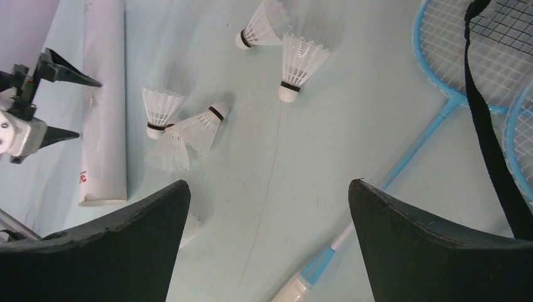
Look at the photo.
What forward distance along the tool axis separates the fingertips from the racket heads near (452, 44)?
The racket heads near (452, 44) lie ahead of the gripper tips, along the gripper axis, by 0.194 m.
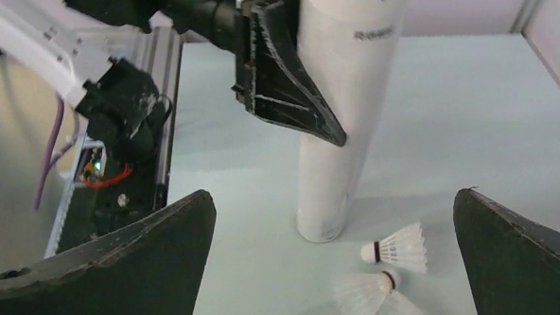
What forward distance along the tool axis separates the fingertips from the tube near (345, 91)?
The tube near (345, 91) lies ahead of the gripper tips, along the gripper axis, by 0.142 m.
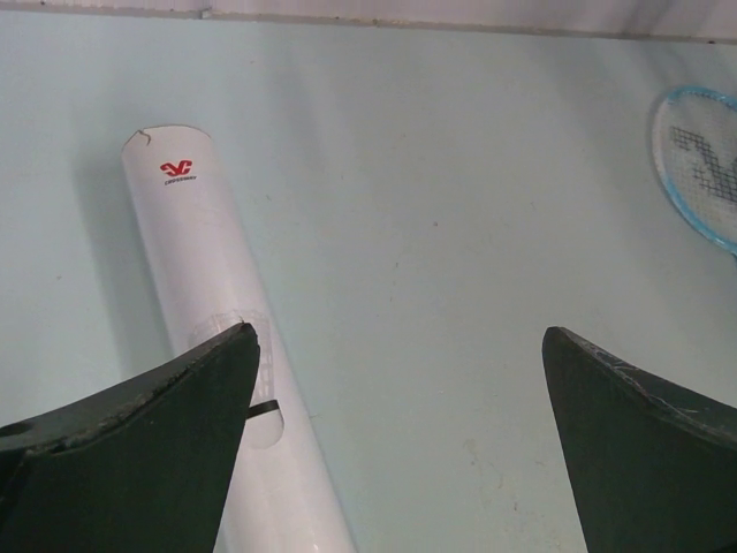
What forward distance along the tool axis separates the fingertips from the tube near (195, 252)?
The tube near (195, 252) lies ahead of the gripper tips, along the gripper axis, by 0.129 m.
